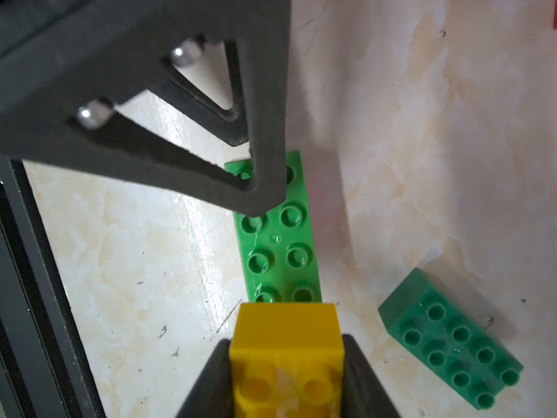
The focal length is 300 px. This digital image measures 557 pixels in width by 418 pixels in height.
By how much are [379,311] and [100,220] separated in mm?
161

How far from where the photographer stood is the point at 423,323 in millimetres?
148

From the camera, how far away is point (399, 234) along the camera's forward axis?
15.7 cm

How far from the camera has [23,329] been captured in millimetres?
184

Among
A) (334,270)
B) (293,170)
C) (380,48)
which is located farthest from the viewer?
(334,270)

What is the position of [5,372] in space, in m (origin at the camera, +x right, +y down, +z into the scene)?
(-0.164, 0.092, 0.191)

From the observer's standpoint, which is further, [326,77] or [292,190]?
[326,77]

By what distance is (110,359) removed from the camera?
185mm

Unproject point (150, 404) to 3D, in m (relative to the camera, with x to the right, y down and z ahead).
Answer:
(-0.077, 0.110, 0.190)

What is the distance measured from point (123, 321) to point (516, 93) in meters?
0.241

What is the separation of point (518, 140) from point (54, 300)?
0.266m

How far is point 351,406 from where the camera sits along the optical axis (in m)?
0.078

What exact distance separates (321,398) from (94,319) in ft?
0.503

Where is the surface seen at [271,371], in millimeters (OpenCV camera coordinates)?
(-2, 42, 86)

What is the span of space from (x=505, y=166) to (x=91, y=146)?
0.177 m

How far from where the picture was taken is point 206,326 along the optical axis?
17.6 cm

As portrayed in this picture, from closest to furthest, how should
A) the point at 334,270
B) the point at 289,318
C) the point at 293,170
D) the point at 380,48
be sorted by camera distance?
the point at 289,318 → the point at 293,170 → the point at 380,48 → the point at 334,270

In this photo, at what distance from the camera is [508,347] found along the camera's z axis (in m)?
0.166

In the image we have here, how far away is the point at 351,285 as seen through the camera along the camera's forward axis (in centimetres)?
16.5

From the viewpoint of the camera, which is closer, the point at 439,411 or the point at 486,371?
the point at 486,371

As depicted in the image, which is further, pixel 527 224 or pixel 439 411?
pixel 439 411

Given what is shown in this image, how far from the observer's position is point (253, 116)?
0.248 ft

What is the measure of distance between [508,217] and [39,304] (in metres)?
0.266
